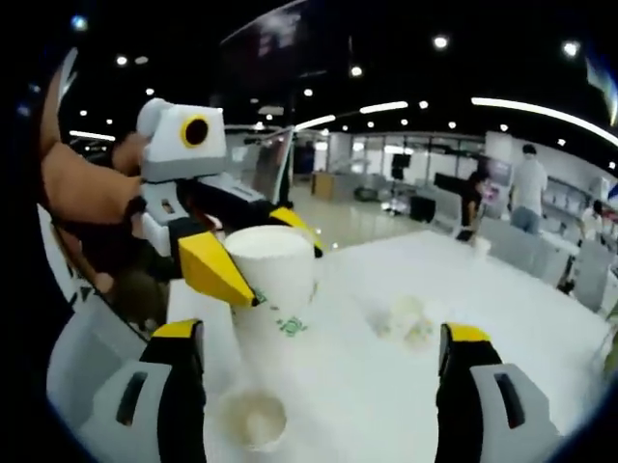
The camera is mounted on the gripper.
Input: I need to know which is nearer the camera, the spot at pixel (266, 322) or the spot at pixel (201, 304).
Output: The spot at pixel (266, 322).
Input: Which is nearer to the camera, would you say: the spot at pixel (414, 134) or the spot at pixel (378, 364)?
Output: The spot at pixel (378, 364).
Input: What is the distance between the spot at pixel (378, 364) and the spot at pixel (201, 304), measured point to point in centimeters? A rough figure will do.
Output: Roughly 39cm.
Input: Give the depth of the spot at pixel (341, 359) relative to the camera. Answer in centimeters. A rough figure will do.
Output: Roughly 30cm.
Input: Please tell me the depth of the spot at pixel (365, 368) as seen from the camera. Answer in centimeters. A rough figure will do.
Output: Roughly 28cm.
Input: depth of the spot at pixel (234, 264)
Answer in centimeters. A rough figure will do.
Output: Roughly 9cm.
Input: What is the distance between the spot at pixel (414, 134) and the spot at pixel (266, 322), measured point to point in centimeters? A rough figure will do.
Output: Roughly 604cm.
